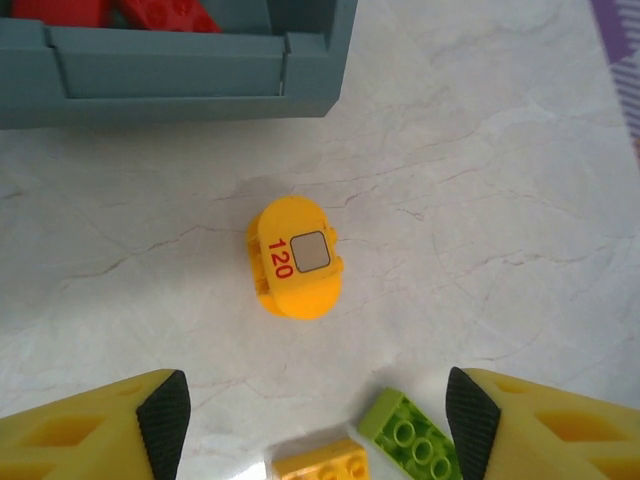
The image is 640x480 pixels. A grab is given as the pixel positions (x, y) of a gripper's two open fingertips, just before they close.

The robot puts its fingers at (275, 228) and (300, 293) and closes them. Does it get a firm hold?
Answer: No

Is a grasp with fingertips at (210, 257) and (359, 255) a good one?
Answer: Yes

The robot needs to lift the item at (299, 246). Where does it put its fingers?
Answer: [[232, 270], [341, 249]]

